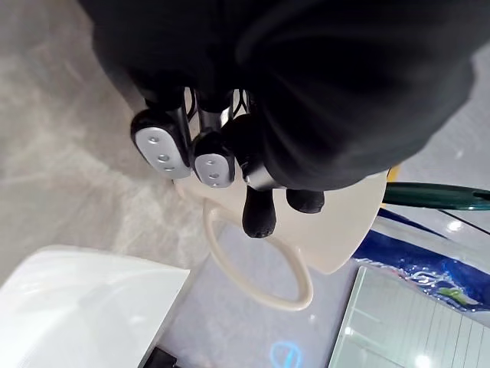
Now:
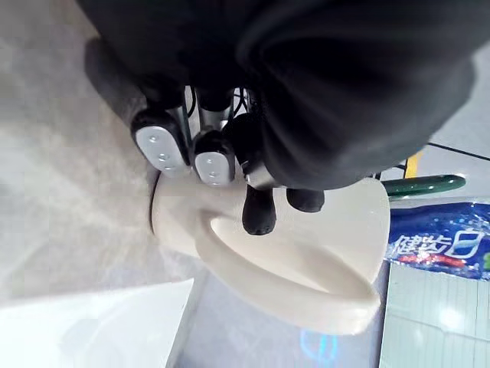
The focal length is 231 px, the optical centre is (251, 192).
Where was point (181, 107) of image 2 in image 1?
on the gripper
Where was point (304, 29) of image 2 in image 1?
on the gripper
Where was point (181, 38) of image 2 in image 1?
on the gripper
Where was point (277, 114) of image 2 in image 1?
on the gripper
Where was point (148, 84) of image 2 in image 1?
on the gripper
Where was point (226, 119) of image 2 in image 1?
on the gripper
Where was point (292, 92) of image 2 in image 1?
on the gripper
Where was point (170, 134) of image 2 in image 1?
on the gripper
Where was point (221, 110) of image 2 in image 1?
on the gripper
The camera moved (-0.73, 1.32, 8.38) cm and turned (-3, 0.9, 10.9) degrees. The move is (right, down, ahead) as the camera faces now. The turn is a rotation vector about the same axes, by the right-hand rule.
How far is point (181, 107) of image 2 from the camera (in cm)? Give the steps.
Match in image 1: it moves with the camera, so can't triangulate
Estimated depth ≈ 9.3 cm
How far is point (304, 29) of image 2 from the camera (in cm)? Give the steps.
Match in image 1: it moves with the camera, so can't triangulate
Estimated depth ≈ 5.1 cm
